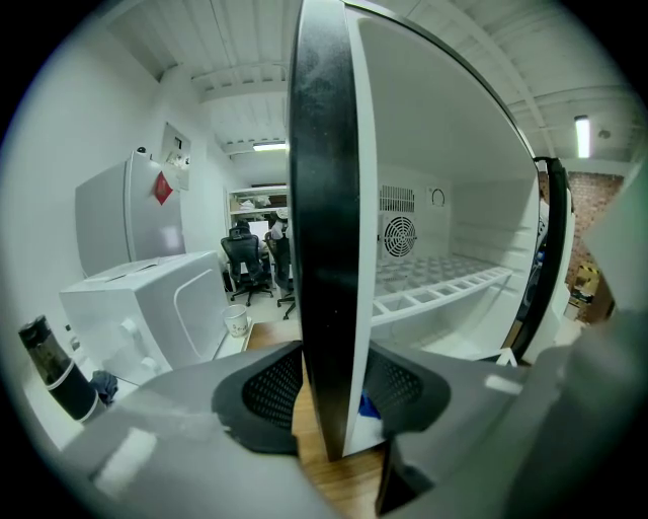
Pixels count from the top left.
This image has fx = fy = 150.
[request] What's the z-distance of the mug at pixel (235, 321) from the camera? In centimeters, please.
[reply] About 40 centimeters
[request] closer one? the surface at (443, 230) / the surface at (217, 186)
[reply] The surface at (443, 230)
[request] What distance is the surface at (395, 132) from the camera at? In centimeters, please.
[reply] About 15 centimeters
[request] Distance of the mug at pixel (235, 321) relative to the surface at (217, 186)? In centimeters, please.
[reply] About 287 centimeters
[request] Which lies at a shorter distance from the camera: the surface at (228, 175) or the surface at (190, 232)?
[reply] The surface at (190, 232)
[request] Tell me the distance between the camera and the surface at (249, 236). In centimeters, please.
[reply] About 191 centimeters
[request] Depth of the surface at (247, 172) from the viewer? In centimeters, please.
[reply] About 299 centimeters
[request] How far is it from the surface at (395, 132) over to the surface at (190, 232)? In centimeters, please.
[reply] About 218 centimeters
